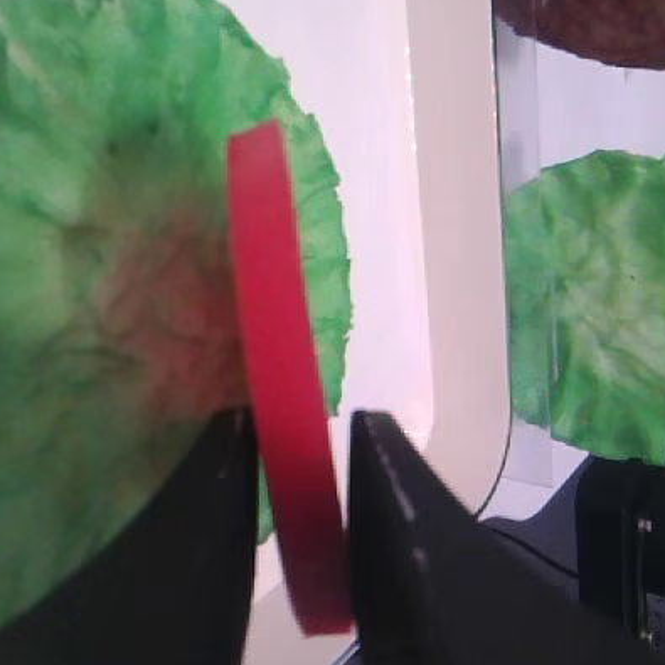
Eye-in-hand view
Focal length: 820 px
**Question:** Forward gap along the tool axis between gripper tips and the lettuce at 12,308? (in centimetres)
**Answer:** 2.0 cm

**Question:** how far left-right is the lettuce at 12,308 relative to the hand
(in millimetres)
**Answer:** 47 mm left

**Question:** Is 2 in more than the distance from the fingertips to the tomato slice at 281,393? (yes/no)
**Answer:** yes

